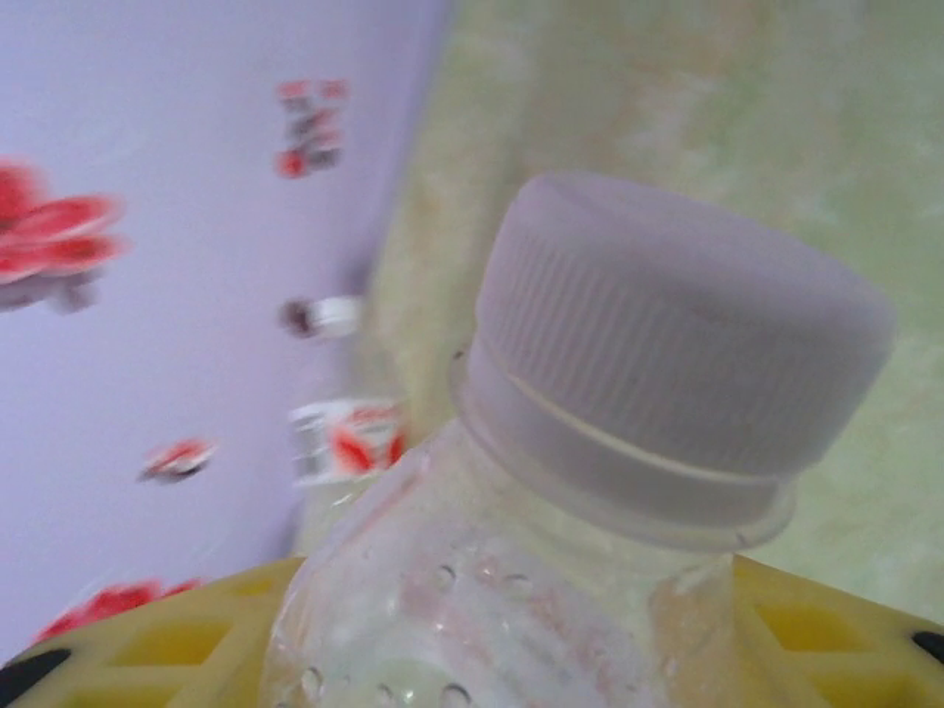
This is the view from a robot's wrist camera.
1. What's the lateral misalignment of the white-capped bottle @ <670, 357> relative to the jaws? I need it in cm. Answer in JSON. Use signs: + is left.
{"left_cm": -2.3}
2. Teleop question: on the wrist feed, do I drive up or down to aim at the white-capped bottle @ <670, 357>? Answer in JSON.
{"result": "up"}
